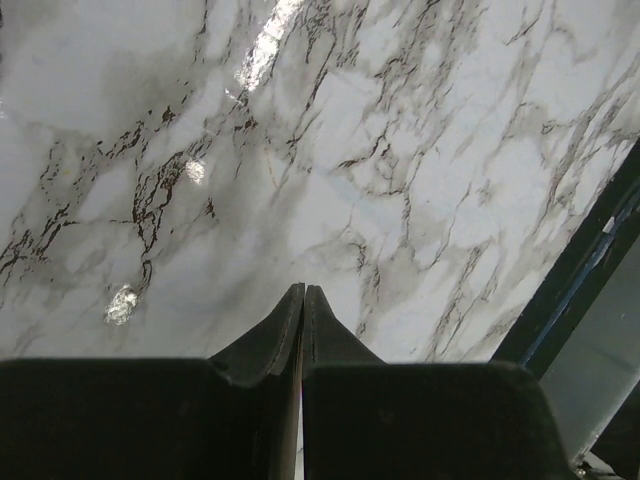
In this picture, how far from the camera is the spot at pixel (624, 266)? Approximately 41.8 centimeters
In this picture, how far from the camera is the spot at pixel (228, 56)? Approximately 13.1 centimeters
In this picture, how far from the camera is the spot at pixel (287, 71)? Approximately 14.3 centimeters
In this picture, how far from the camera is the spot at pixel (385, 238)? Approximately 20.5 centimeters
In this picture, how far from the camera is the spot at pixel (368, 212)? Approximately 19.2 centimeters
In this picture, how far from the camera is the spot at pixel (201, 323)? Approximately 16.6 centimeters
